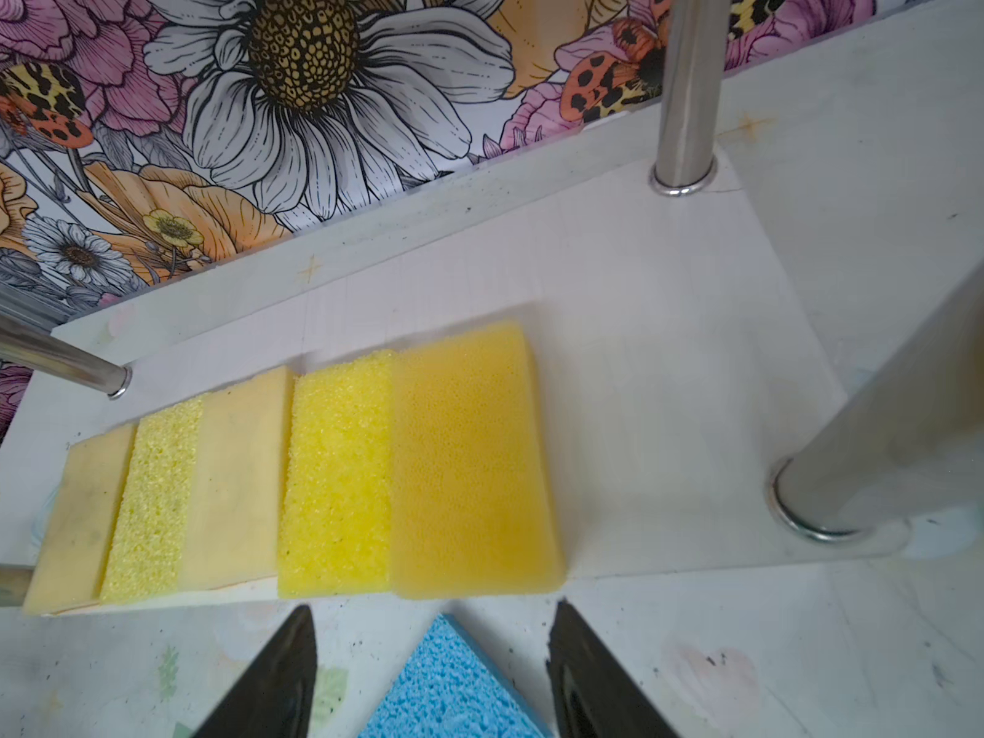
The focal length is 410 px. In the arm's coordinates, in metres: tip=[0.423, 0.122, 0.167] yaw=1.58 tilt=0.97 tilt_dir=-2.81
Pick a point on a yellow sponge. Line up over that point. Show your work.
Yellow sponge: pixel (339, 480)
Where the gripper would land: (559, 606)
Gap right in the picture: about -0.090 m
Gap up in the picture: about 0.055 m
Picture right, in the arm's axes = (cos(yaw), sin(yaw)) = (cos(1.58), sin(1.58)) = (-0.009, 1.000)
Picture up, in the arm's axes = (-sin(yaw), cos(yaw)) = (-1.000, -0.009)
Move = gap right * picture right + gap up * picture up = -0.090 * (-0.009, 1.000) + 0.055 * (-1.000, -0.009) = (-0.054, -0.090) m
Target = tip + move = (0.423, 0.122) + (-0.054, -0.090) = (0.369, 0.032) m
Length of the move = sqrt((-0.054)^2 + (-0.090)^2) = 0.105 m
Lined up before the move (within 0.02 m)? 0.105 >= 0.02, so no
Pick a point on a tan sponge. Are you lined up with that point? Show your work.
Tan sponge: pixel (236, 485)
Where the gripper would land: (559, 606)
Gap right in the picture: about -0.163 m
Gap up in the picture: about 0.058 m
Picture right, in the arm's axes = (cos(yaw), sin(yaw)) = (cos(1.58), sin(1.58)) = (-0.009, 1.000)
Picture up, in the arm's axes = (-sin(yaw), cos(yaw)) = (-1.000, -0.009)
Move = gap right * picture right + gap up * picture up = -0.163 * (-0.009, 1.000) + 0.058 * (-1.000, -0.009) = (-0.057, -0.164) m
Target = tip + move = (0.423, 0.122) + (-0.057, -0.164) = (0.366, -0.042) m
Length of the move = sqrt((-0.057)^2 + (-0.164)^2) = 0.174 m
Lined up (within 0.02 m)? 0.174 >= 0.02, so no
